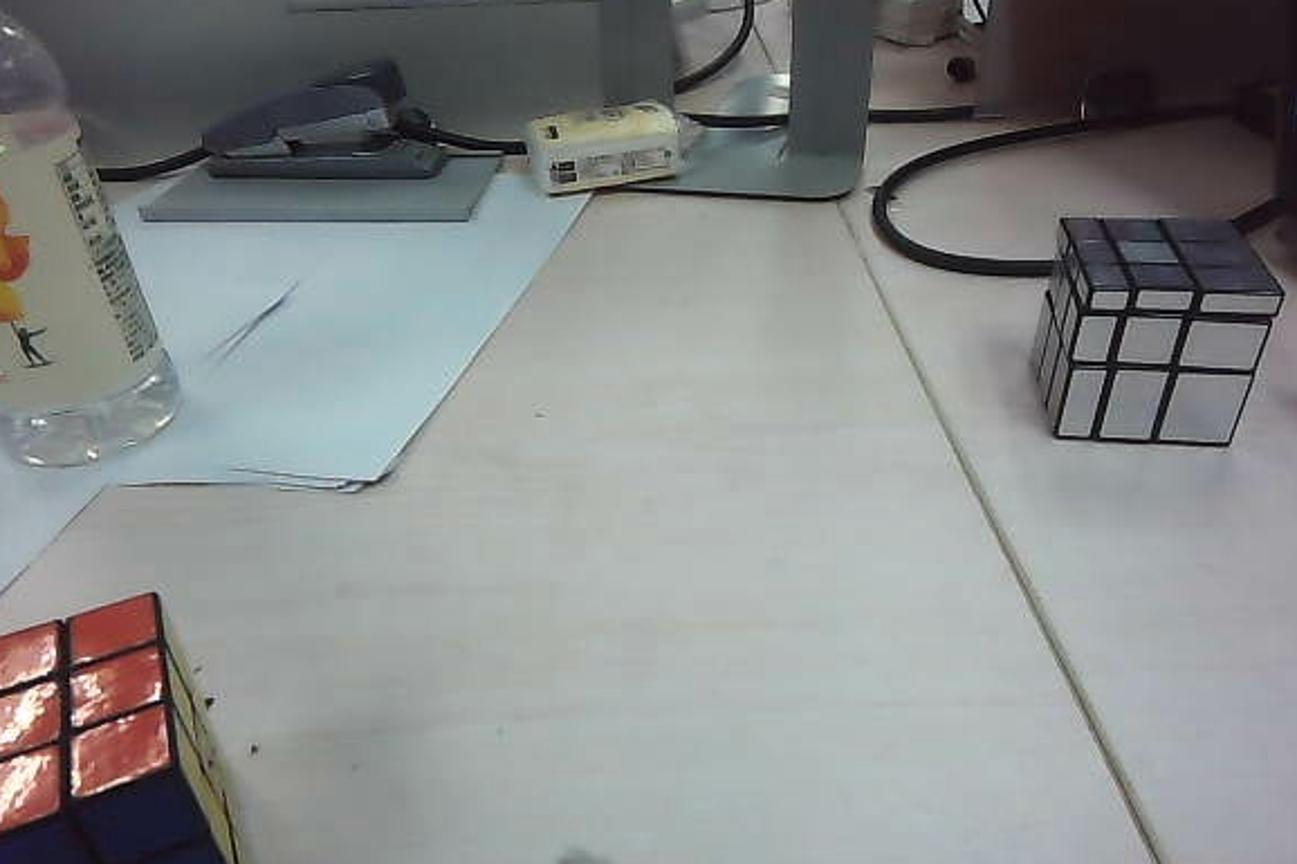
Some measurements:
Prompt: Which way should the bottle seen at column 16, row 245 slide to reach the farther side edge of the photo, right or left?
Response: Right

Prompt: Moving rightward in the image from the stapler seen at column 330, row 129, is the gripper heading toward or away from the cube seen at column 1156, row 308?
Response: Toward

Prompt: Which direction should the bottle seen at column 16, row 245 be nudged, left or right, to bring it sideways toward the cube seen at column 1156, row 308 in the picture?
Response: Right

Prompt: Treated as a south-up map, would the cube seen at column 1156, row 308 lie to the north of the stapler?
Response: Yes

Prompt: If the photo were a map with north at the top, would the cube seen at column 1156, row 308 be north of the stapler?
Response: No

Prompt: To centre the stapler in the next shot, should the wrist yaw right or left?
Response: Left

